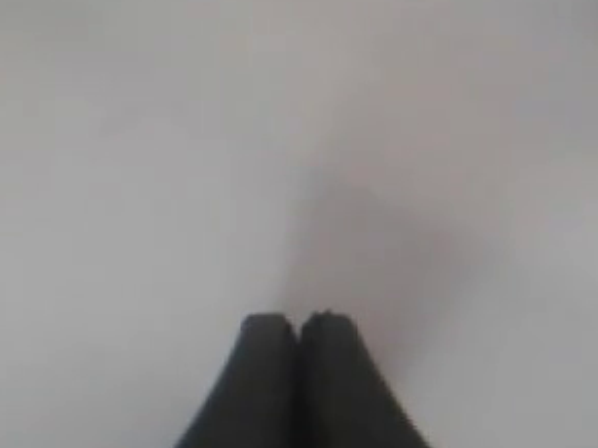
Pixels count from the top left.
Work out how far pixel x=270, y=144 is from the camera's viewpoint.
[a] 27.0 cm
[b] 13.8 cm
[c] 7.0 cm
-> b
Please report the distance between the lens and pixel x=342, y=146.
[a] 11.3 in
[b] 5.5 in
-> b
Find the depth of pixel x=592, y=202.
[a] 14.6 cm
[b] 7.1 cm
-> a
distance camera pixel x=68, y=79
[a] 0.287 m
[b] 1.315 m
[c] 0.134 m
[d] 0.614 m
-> c
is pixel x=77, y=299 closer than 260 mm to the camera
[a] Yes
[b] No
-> a
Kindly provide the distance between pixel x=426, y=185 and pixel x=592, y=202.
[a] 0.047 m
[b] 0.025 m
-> b
